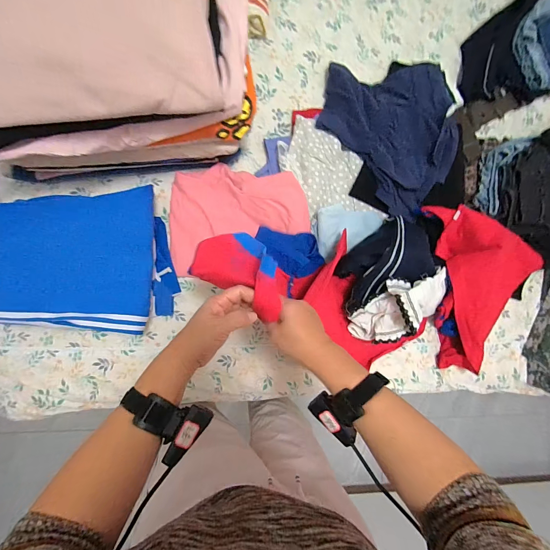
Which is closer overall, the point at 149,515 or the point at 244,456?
the point at 149,515

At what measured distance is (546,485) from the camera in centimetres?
141.9

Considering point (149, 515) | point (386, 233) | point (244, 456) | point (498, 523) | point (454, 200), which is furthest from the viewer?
point (454, 200)

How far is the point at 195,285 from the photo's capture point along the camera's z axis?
735 mm

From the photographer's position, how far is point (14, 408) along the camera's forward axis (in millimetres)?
700

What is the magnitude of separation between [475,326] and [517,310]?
0.20m

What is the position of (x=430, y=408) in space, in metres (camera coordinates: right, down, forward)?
(0.708, 0.609, 1.331)

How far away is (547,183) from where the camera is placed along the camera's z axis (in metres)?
0.69

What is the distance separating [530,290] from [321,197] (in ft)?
2.10

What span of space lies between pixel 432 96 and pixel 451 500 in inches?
32.01

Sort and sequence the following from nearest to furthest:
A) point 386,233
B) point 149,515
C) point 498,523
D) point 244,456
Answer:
point 498,523 → point 149,515 → point 244,456 → point 386,233

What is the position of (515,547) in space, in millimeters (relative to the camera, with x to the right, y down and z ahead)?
(189, 214, 230)

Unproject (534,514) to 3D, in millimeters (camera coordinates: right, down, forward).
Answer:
(1275, 1175, 1435)

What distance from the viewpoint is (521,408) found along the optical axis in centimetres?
122.7

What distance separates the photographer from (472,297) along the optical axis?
0.70 m

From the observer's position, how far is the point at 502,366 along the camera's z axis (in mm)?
789

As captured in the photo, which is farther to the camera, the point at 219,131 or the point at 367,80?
the point at 367,80

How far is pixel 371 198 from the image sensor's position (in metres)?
0.75

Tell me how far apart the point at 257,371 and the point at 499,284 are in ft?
2.06

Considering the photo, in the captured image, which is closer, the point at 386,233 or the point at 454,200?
the point at 386,233

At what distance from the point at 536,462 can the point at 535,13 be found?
5.284 ft

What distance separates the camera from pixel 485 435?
1.25 metres

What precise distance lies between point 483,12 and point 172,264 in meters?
1.09
